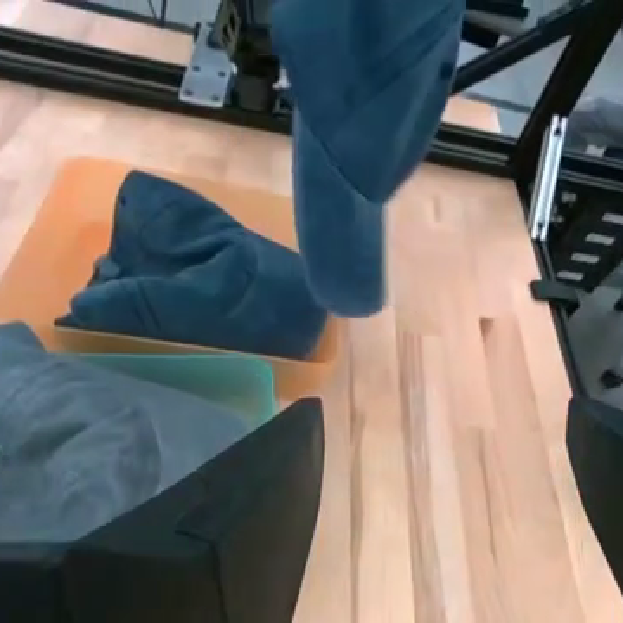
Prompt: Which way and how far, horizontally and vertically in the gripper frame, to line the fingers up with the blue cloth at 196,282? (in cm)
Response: left 15.4 cm; down 6.4 cm

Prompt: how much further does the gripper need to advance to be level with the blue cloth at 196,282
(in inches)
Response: roughly 12.1 in

